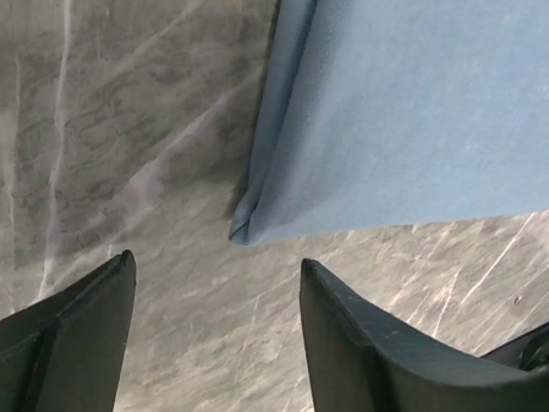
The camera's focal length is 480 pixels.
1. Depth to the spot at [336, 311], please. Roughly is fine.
From the viewpoint of this photo, the spot at [336, 311] is 10 centimetres away.
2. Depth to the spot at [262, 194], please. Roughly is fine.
From the viewpoint of this photo, the spot at [262, 194] is 16 centimetres away.
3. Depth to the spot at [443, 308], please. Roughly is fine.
From the viewpoint of this photo, the spot at [443, 308] is 33 centimetres away.
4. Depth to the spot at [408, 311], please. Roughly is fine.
From the viewpoint of this photo, the spot at [408, 311] is 30 centimetres away.
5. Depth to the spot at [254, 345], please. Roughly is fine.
From the viewpoint of this photo, the spot at [254, 345] is 24 centimetres away.
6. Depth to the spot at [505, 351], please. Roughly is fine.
From the viewpoint of this photo, the spot at [505, 351] is 46 centimetres away.
